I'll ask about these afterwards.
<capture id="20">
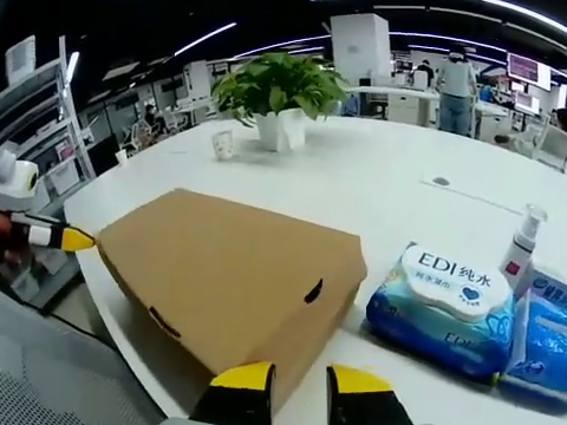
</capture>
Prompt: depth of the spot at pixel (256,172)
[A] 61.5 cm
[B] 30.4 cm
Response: A

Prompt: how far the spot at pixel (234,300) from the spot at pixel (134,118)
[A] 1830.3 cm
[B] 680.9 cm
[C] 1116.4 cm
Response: B

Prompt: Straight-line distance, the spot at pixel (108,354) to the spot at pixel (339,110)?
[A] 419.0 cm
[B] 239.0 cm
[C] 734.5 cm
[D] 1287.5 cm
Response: A

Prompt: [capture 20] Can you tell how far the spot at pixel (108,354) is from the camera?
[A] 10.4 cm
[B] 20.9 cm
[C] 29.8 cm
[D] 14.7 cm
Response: B

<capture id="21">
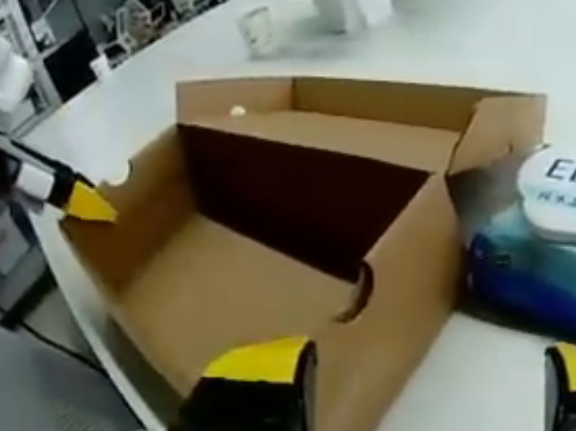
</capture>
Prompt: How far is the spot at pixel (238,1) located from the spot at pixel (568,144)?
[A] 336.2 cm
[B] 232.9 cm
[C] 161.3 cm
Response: C

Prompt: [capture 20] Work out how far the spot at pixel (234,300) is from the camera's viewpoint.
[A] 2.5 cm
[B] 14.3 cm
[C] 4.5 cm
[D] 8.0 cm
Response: B

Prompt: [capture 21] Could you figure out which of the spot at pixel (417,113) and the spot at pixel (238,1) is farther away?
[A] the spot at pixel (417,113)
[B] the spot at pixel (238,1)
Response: B

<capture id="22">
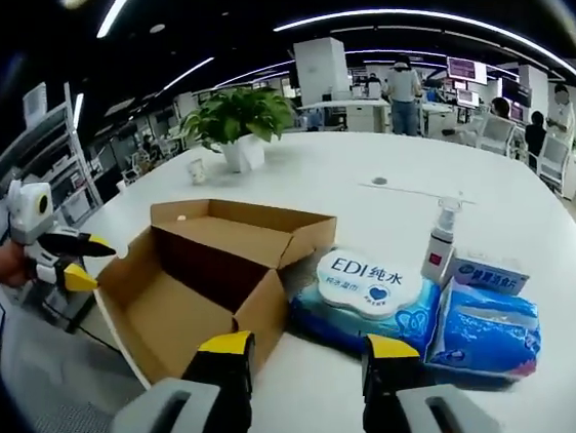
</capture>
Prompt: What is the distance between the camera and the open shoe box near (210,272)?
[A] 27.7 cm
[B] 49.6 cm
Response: A

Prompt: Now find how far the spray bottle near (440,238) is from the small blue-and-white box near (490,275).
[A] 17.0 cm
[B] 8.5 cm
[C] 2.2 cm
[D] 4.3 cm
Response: B

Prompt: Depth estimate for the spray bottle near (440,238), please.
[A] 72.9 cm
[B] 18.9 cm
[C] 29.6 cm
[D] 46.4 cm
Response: B

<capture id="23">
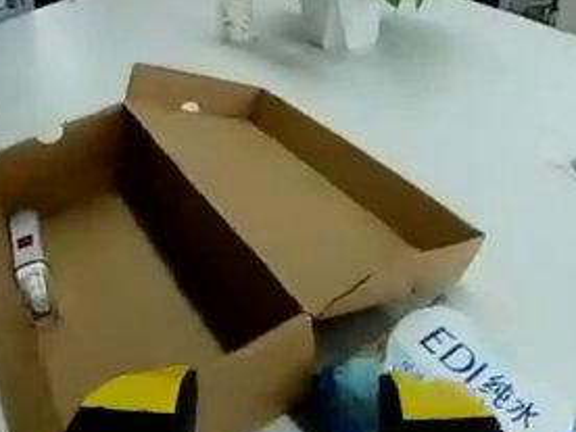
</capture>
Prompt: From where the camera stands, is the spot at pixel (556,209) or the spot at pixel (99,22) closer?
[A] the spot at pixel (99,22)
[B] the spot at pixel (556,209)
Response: B

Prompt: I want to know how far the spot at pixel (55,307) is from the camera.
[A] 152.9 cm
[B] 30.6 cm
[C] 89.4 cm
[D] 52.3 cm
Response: B

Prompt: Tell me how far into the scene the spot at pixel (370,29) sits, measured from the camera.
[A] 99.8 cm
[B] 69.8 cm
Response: B

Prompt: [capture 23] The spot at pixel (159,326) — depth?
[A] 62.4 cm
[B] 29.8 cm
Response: B

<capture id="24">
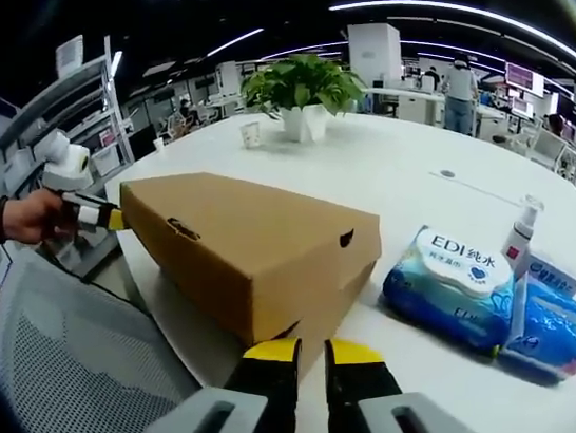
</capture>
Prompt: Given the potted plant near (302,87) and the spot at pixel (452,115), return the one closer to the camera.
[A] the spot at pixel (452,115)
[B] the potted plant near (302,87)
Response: B

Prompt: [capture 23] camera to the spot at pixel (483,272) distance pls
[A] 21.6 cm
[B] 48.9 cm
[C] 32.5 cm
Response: C

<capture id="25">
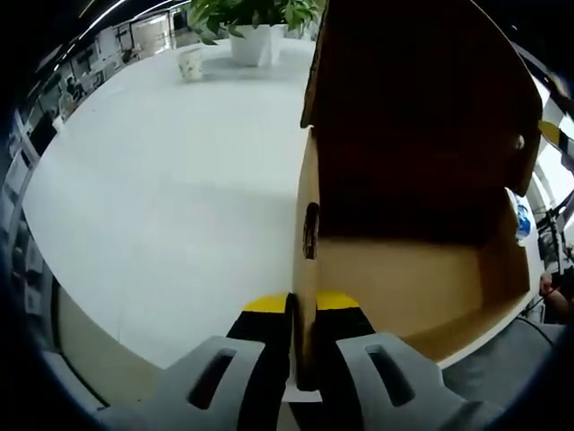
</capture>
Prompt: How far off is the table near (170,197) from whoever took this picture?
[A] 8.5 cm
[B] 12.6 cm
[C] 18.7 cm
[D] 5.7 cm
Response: C

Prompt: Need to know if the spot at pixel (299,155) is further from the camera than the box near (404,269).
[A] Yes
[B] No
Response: A

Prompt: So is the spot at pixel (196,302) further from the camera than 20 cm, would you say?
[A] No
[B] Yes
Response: A

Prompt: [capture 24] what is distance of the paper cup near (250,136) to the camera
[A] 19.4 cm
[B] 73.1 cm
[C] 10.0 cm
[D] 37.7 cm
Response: B

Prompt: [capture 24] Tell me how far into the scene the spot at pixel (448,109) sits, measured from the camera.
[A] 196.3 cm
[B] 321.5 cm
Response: A

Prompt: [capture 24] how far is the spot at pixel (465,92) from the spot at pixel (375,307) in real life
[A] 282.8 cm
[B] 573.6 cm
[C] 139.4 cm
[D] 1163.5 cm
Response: A

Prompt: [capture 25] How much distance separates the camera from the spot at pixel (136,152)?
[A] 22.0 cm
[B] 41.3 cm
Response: A

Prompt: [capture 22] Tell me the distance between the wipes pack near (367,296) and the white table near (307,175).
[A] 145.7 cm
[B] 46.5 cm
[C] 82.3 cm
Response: B

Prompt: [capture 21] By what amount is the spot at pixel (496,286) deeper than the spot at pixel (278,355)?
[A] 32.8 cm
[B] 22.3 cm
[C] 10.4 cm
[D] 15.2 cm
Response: C

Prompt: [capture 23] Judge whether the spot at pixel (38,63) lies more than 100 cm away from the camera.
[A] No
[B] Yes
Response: A

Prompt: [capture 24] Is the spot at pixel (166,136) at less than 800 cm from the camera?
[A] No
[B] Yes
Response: B

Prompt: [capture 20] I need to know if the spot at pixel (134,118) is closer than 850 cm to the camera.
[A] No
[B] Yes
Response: B

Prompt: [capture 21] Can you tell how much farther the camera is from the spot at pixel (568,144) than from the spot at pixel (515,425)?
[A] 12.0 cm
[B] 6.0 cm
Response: A

